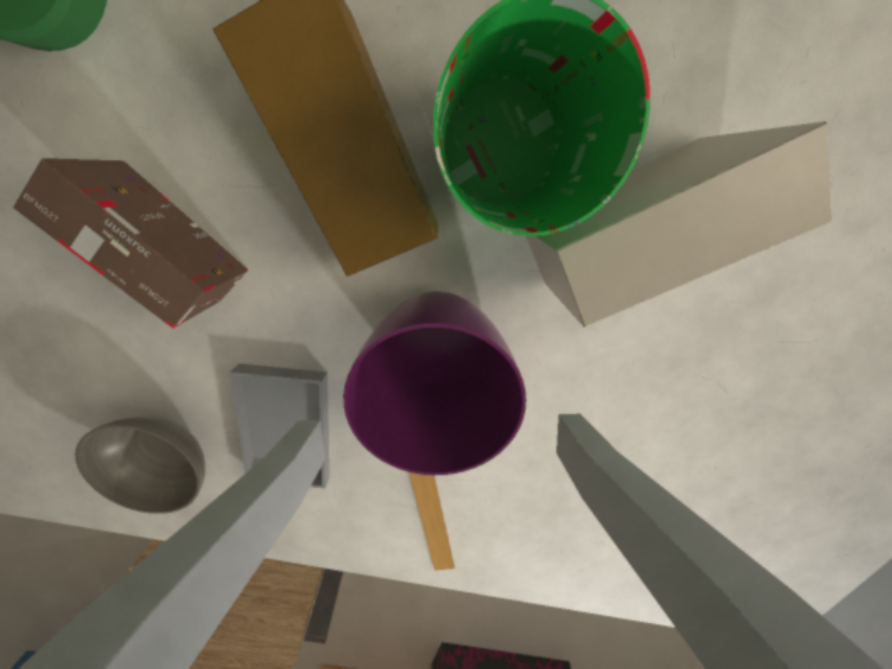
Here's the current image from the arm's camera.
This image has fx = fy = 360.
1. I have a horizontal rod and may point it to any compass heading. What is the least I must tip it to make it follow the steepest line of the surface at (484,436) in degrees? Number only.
87
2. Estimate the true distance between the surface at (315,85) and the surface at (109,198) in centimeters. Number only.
13
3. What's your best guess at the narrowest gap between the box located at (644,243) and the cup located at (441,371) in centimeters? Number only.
4
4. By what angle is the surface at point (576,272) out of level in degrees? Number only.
0
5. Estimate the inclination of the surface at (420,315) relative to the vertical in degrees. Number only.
2
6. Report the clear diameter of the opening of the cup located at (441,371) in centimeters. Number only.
9
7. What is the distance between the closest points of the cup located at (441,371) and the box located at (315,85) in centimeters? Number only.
3
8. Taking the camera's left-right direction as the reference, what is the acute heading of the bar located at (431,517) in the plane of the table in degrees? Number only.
81
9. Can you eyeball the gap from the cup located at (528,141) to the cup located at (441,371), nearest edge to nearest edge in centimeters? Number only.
5
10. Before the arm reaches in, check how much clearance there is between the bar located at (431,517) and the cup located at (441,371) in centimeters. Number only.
7
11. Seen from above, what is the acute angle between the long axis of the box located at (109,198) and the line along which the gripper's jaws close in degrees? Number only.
49
